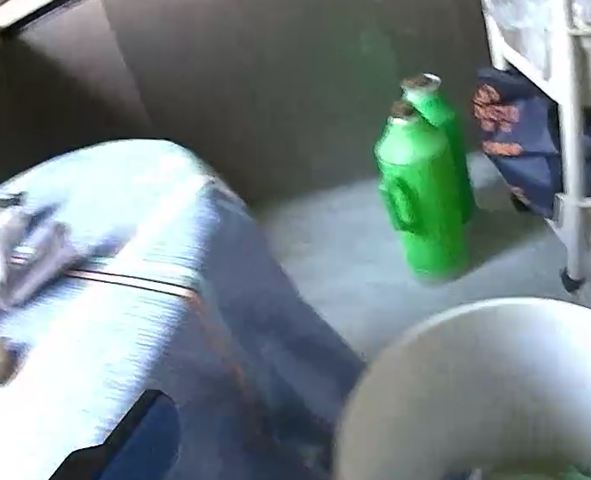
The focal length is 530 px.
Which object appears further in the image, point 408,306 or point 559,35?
point 408,306

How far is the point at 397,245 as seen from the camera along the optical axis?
114.2 centimetres

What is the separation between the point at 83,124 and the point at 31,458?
116.7cm

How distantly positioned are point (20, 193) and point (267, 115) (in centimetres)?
82.0

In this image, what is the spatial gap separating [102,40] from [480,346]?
3.689 ft

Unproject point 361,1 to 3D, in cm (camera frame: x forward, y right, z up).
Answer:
(106.2, 12.7, 52.0)

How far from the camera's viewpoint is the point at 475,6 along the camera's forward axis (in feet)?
3.434

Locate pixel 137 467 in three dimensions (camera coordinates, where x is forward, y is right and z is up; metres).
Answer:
(0.092, -0.032, -0.043)

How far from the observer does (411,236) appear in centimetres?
98.1

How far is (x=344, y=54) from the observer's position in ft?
3.718

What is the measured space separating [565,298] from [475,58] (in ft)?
1.950

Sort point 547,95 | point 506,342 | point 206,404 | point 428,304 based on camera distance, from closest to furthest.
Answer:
point 206,404 → point 506,342 → point 547,95 → point 428,304

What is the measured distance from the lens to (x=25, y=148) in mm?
1197

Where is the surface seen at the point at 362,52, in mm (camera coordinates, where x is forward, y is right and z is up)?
(1131, 140, 421)

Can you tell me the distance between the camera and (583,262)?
2.711 ft

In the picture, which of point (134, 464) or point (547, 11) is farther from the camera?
point (547, 11)

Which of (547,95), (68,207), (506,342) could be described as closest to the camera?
(506,342)

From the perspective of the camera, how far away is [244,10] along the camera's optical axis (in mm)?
1085

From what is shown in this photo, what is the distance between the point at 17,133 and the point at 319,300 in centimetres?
85.4

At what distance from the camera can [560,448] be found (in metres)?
0.373

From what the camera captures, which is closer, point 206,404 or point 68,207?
point 206,404

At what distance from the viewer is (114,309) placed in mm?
295

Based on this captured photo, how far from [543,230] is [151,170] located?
0.866m
